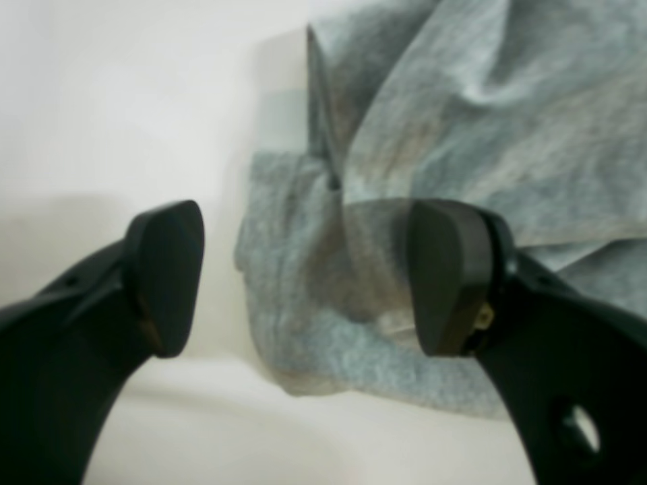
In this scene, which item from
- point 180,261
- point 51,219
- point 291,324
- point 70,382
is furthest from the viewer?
point 51,219

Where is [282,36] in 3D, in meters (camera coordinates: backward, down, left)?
(-0.150, -0.084, 0.017)

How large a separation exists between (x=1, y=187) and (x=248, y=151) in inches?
5.92

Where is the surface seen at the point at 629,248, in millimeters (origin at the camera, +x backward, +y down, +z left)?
(-114, 2, -94)

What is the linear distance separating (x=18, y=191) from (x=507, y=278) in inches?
9.53

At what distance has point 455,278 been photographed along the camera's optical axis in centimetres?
7.4

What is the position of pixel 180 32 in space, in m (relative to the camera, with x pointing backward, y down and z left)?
(-0.159, -0.092, 0.063)

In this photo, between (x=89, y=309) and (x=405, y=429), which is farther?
(x=405, y=429)

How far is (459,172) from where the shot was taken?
0.101 m

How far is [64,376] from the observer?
62mm

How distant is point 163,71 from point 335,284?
0.124 metres

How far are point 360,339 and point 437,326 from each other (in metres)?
0.060

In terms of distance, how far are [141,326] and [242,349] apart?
0.388 feet

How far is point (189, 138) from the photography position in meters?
0.169

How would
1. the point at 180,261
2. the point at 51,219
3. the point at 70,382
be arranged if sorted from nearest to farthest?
1. the point at 70,382
2. the point at 180,261
3. the point at 51,219

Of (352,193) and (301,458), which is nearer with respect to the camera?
(352,193)

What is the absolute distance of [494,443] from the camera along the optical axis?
173 mm

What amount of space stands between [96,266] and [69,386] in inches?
0.94

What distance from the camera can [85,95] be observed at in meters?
0.175

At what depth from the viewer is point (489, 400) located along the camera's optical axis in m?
0.134

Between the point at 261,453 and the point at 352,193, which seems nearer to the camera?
the point at 352,193

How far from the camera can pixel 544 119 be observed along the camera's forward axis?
105mm

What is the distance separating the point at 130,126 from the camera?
17.3 cm
